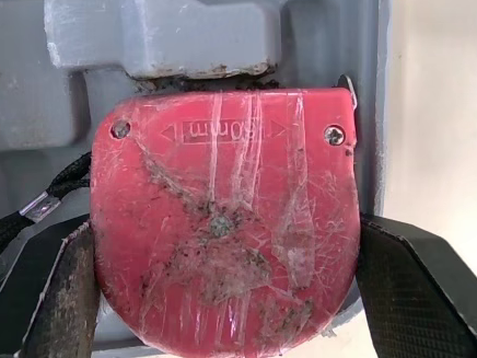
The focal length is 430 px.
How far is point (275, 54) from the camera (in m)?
0.092
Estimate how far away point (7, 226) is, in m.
0.100
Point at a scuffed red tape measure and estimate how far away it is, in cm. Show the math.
Position in the image: (224, 216)
Edges: (94, 231), (358, 220)
Size in the image = √((358 − 94)² + (231 − 220)²) = 264 px
Real size ≈ 5.4 cm
Depth = focal length × real size ÷ size in the image = 430 × 5.4 ÷ 264 = 8.8 cm
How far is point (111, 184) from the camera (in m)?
0.088
